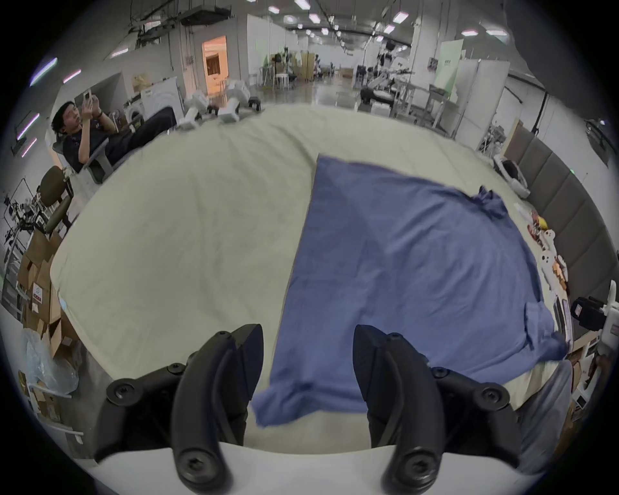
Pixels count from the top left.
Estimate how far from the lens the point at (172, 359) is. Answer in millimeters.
Around 148 mm
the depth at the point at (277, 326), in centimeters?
Around 18.6 cm
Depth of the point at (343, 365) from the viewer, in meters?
Around 0.163 m
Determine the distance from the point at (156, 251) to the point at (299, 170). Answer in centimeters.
Around 30.5 cm
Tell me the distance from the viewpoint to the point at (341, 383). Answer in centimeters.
Around 15.2 cm
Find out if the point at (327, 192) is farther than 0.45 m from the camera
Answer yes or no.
No
